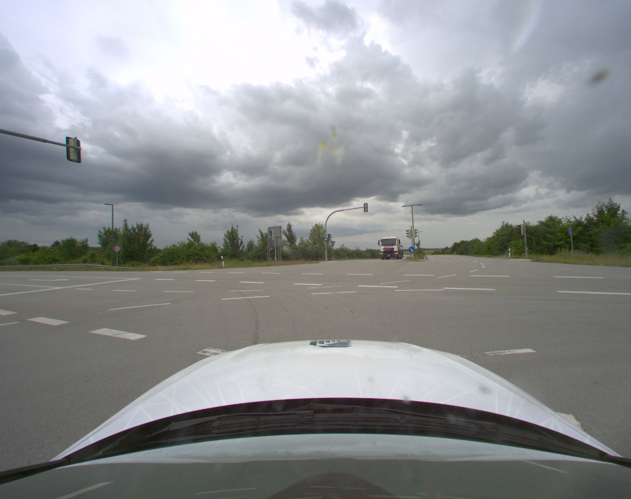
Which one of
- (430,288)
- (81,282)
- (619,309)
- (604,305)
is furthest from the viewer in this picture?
(81,282)

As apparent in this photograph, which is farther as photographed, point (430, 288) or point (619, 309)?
point (430, 288)

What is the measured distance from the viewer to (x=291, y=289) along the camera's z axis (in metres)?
9.50

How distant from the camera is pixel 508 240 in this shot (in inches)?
1233

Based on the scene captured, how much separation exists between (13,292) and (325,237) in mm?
28517

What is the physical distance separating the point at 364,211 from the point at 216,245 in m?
19.7

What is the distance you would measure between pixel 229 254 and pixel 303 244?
9664 millimetres

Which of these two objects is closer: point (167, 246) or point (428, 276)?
point (428, 276)

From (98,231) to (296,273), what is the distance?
124ft

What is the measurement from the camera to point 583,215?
24283 mm

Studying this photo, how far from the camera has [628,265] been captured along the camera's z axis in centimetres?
1271

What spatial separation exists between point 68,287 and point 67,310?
8.33 metres

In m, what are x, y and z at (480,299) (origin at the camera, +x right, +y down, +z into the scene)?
(4.27, 1.27, 6.37)

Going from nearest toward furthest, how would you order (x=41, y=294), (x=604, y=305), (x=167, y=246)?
1. (x=604, y=305)
2. (x=41, y=294)
3. (x=167, y=246)

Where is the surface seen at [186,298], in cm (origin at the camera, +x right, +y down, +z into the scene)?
(-421, 159, 855)

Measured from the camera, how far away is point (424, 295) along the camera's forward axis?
7.18 metres

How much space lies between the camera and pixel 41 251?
4822 cm

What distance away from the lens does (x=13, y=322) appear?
6432 millimetres

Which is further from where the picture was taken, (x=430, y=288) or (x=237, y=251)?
(x=237, y=251)

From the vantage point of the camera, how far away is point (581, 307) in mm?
5214

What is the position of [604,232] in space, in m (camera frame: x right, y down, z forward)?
(26.18, -1.51, 21.67)

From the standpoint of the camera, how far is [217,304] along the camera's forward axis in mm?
7414

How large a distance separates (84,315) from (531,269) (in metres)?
17.9
